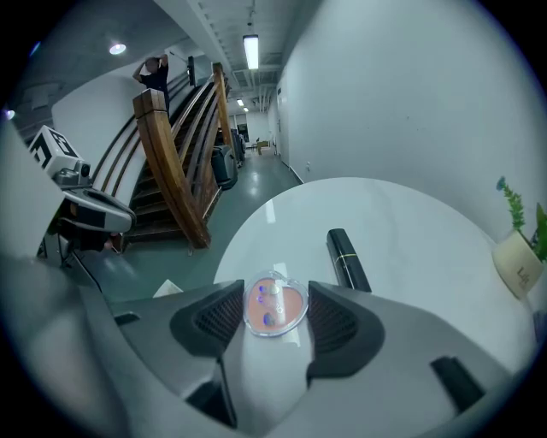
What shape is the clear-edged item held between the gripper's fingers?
It is round and flat, like a disc.
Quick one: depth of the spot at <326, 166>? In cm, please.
115.3
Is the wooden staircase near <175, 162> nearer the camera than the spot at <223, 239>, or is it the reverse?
wooden staircase near <175, 162>
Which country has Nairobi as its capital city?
Nairobi is the capital of Kenya.
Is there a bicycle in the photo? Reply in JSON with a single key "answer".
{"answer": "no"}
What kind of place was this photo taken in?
It was taken indoors, in a long hallway with pale walls and ceiling lights.
